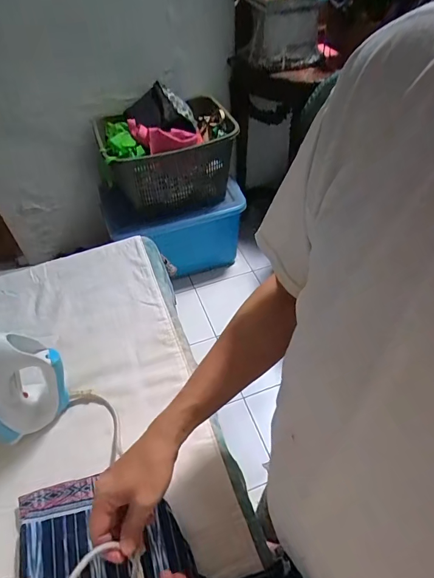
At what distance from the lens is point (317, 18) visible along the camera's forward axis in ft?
4.530

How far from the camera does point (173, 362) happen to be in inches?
26.51

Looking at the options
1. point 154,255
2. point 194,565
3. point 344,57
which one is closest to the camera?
point 194,565

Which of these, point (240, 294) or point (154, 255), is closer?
point (154, 255)

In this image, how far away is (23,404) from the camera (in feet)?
1.848

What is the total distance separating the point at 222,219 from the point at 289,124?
46.1 centimetres

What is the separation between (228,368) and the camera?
46.1 centimetres

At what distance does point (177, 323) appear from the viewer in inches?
28.88

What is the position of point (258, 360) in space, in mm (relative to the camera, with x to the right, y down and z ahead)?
(51, 88, 480)

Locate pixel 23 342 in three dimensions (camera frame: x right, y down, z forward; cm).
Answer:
(-26.6, 7.4, 53.4)

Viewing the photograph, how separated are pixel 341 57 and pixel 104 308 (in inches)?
52.63

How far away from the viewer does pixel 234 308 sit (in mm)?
1846

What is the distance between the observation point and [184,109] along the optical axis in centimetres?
140.6

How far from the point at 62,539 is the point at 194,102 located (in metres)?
1.530

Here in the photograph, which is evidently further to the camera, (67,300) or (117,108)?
(117,108)

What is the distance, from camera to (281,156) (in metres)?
1.655

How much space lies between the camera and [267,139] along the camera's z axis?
61.91 inches

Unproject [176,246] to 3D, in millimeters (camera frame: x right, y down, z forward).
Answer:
(-169, -179, 1625)

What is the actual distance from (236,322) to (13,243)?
1.735 metres

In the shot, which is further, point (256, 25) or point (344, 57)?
point (344, 57)

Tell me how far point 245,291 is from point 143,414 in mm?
1253

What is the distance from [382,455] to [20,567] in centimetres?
48.4

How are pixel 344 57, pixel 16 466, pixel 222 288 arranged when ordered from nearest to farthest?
pixel 16 466 → pixel 344 57 → pixel 222 288
